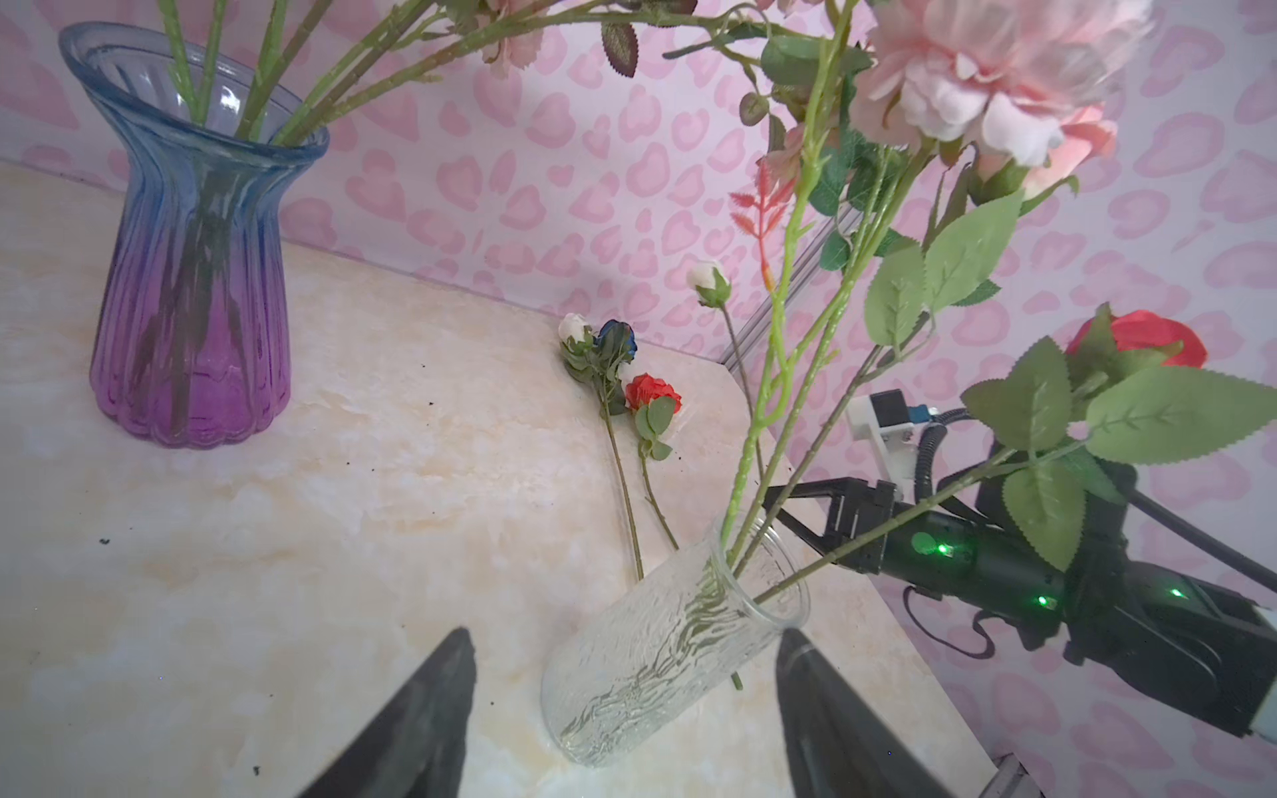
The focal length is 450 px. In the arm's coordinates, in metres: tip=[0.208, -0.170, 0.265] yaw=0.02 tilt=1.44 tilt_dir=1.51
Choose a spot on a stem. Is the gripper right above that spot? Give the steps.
Stem: pixel (999, 458)
Where the gripper would land: below the picture
Error right in the picture ~ 0.195 m
Error up in the picture ~ 0.118 m
Picture right, in the arm's axes = (cos(yaw), sin(yaw)) = (cos(0.02), sin(0.02)) = (1.000, 0.020)
Picture up, in the arm's axes = (-sin(yaw), cos(yaw)) = (-0.020, 1.000)
Move = error right * picture right + error up * picture up = 0.195 * (1.000, 0.020) + 0.118 * (-0.020, 1.000) = (0.193, 0.122) m
New position = tip + move = (0.208, -0.170) + (0.193, 0.122) = (0.401, -0.048) m
Length of the move = sqrt(0.193**2 + 0.122**2) = 0.228 m
Lined up (within 0.02 m)? 0.228 >= 0.02, so no
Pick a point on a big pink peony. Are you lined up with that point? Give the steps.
Big pink peony: pixel (986, 70)
Where the gripper would land: below the picture
Error right in the picture ~ 0.045 m
Error up in the picture ~ 0.112 m
Picture right, in the arm's axes = (cos(yaw), sin(yaw)) = (cos(0.02), sin(0.02)) = (1.000, 0.020)
Picture up, in the arm's axes = (-sin(yaw), cos(yaw)) = (-0.020, 1.000)
Move = error right * picture right + error up * picture up = 0.045 * (1.000, 0.020) + 0.112 * (-0.020, 1.000) = (0.043, 0.113) m
New position = tip + move = (0.208, -0.170) + (0.043, 0.113) = (0.251, -0.057) m
Length of the move = sqrt(0.043**2 + 0.113**2) = 0.121 m
Lined up (within 0.02 m)? 0.121 >= 0.02, so no
